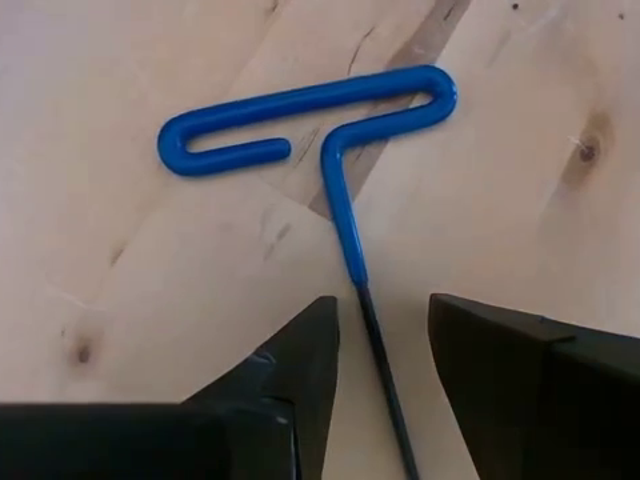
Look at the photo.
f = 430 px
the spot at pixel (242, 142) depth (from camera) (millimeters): 113
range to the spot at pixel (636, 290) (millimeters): 111
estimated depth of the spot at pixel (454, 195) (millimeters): 112
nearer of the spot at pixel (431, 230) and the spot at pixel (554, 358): spot at pixel (554, 358)
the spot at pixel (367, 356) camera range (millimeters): 106
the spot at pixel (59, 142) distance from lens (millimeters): 111
